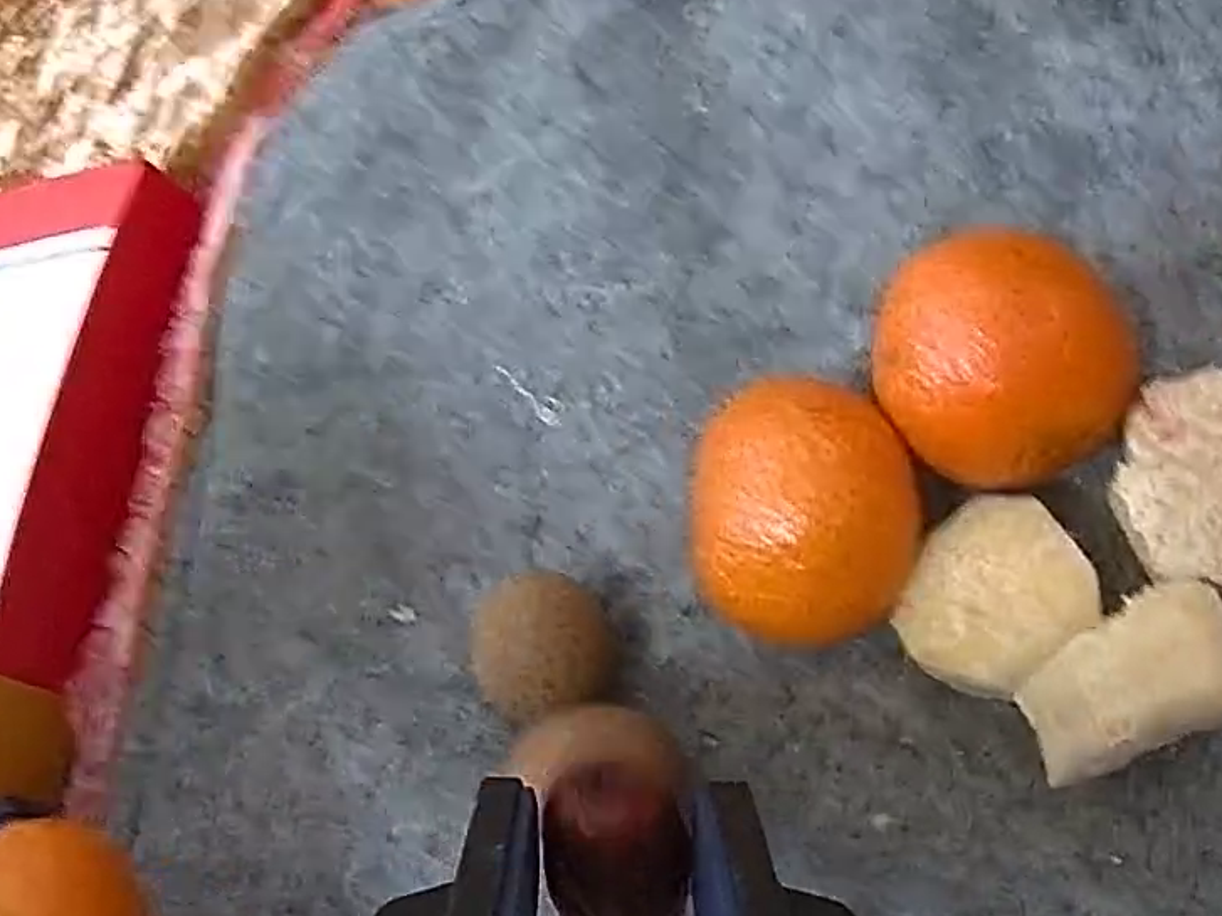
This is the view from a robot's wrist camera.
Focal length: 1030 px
<question>If the photo were cut along a vertical line running between the orange at <804, 493> and the pale cut chunk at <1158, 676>, which piece would hold the orange at <804, 493>, the right or left one?</question>
<answer>left</answer>
<question>Measuring distance in pixels from the image's bottom edge, which of the orange at <804, 493> or the pale cut chunk is closer?</question>
<answer>the pale cut chunk</answer>
<question>Seen from the camera, is the motion left or right when the hand shifts sideways from where the orange at <804, 493> is to where the pale cut chunk is?</question>
<answer>right</answer>
